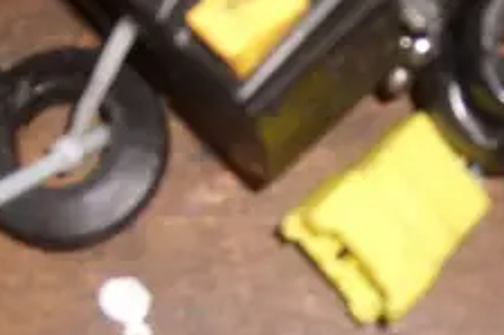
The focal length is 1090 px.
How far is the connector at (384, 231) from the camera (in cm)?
25.0
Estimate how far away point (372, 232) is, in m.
0.24
